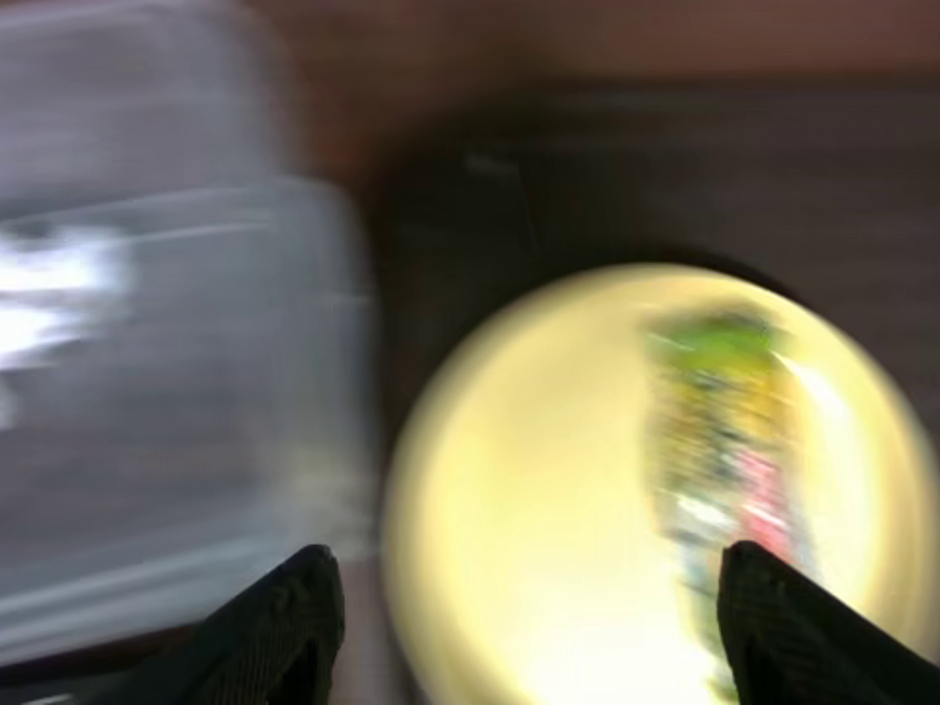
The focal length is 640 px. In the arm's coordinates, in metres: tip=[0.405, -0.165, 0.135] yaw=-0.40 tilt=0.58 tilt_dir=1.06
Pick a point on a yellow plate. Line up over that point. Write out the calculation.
Yellow plate: pixel (539, 512)
Going straight down, the gripper lands at: (490, 491)
Error right in the image: about 0.018 m
Error up in the image: about -0.007 m
Image right, in the arm's axes = (cos(yaw), sin(yaw)) = (cos(-0.40), sin(-0.40)) = (0.921, -0.389)
Image up, in the arm's axes = (-sin(yaw), cos(yaw)) = (0.389, 0.921)
Move = error right * image right + error up * image up = 0.018 * (0.921, -0.389) + (-0.007) * (0.389, 0.921) = (0.014, -0.013) m
Goal = tip + move = (0.405, -0.165) + (0.014, -0.013) = (0.419, -0.178) m
Length of the move = sqrt(0.014^2 + (-0.013)^2) = 0.019 m
Lined up already (within 0.02 m)? 0.019 < 0.02, so yes
